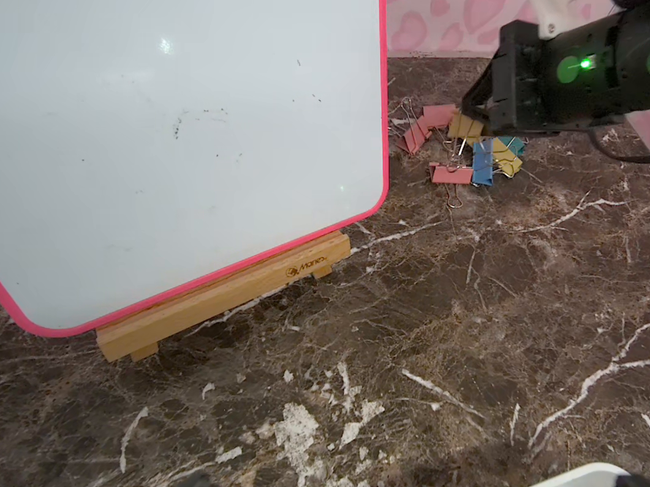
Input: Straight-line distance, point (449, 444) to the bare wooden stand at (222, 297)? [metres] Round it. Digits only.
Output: 0.22
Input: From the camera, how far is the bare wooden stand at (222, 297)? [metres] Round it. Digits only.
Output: 0.33
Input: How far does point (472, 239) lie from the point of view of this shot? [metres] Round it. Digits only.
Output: 0.45
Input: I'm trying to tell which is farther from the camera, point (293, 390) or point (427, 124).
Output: point (427, 124)
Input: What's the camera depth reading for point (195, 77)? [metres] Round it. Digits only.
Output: 0.28
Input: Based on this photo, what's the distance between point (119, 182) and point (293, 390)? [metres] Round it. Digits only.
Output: 0.19
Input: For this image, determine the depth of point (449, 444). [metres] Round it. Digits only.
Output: 0.33
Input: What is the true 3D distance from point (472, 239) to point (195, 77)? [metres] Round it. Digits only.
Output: 0.31
